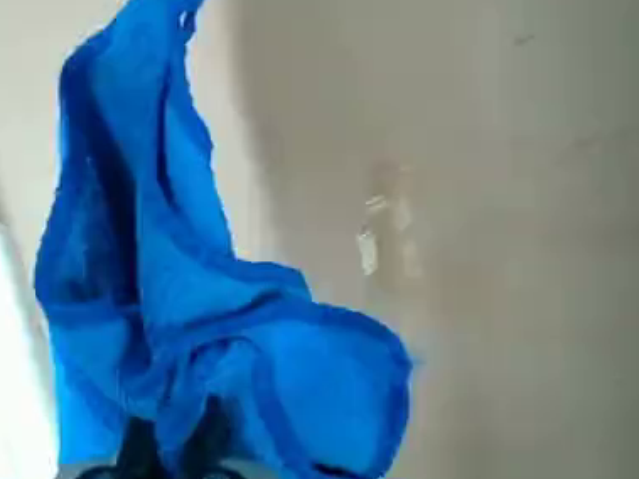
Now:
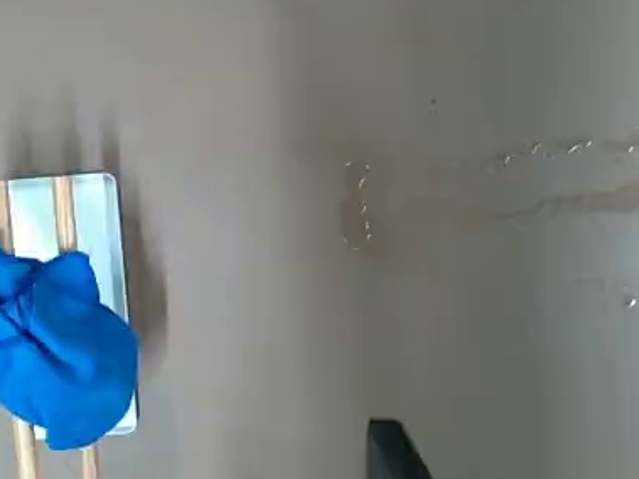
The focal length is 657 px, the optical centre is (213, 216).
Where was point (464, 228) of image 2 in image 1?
[590, 249]
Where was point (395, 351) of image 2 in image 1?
[473, 437]
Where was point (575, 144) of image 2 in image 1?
out of view
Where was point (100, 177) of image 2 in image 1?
out of view
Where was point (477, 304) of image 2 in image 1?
[610, 363]
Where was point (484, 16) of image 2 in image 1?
out of view
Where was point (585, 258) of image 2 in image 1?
out of view
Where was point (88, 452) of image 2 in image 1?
out of view
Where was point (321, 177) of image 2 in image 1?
[339, 188]
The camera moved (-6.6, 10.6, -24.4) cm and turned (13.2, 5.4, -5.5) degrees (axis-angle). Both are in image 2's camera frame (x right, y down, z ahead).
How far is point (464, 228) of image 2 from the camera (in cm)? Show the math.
In image 1: (590, 249)
Lens distortion: small
Without the rotation = (590, 249) rotated by (-13.2, -5.4, 5.5) degrees = (514, 433)
Parallax in y = 433 - 228 = 205 px
Pixels from centre = 433 - 216 = 217 px
Depth = (focal length · move down - pixels from centre · move ahead) / parallax = (657 · 10.6 - 217 · (-24.4)) / 205 = (6964.2 - (-5294.8)) / 205 = 12259 / 205 = 59.8 cm
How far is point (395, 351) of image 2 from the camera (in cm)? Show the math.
In image 1: (473, 437)
Lens distortion: small
Without the rotation = (473, 437) rotated by (-13.2, -5.4, 5.5) degrees = (398, 636)
Parallax in y = 636 - 351 = 285 px
Pixels from centre = 636 - 216 = 420 px
Depth = (focal length · move down - pixels from centre · move ahead) / parallax = (657 · 10.6 - 420 · (-24.4)) / 285 = (6964.2 - (-10248)) / 285 = 17212.2 / 285 = 60.4 cm
